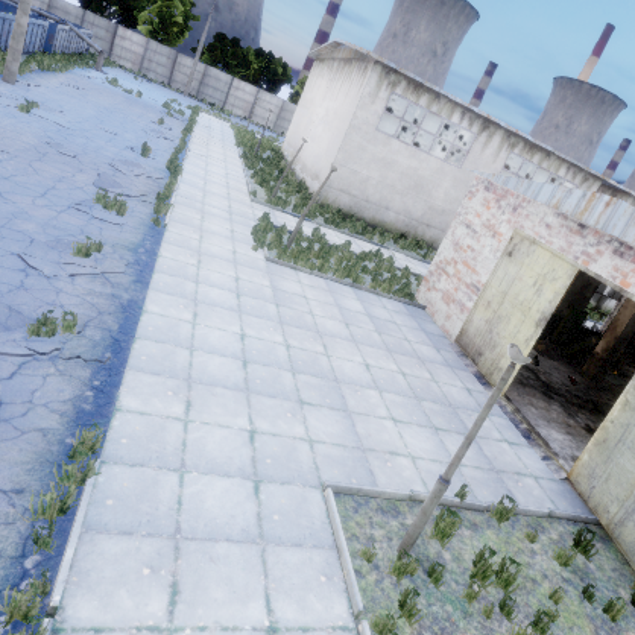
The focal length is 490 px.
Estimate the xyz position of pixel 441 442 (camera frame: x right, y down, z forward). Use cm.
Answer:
(252, 246, 976)

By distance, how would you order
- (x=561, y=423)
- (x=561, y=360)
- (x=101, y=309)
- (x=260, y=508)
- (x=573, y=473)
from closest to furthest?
(x=260, y=508) < (x=101, y=309) < (x=573, y=473) < (x=561, y=423) < (x=561, y=360)

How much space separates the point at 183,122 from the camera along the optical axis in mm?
33551

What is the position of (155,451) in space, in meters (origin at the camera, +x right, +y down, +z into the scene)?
(-2.10, 1.74, 6.89)

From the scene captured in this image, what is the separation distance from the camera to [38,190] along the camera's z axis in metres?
13.1

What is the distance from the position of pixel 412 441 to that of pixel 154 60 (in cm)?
5256

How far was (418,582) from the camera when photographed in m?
6.57

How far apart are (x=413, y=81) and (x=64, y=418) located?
22.8m

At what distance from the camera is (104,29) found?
47333 millimetres

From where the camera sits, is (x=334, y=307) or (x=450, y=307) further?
(x=450, y=307)

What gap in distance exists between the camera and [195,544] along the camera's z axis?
5.92m

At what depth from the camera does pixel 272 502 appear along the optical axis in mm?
6866

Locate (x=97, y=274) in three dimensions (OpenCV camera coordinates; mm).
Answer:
(-4390, -938, 10313)

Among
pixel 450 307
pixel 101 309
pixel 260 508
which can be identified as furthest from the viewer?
pixel 450 307

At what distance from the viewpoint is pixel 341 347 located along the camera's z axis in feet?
38.9

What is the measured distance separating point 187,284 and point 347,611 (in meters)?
7.84

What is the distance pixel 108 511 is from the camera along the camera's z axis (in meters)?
5.90

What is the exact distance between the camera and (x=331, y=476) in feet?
25.4

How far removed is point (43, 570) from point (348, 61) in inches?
1124

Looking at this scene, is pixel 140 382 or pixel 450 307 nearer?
pixel 140 382

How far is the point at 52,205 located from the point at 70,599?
10.3m

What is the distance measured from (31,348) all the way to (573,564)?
915 centimetres
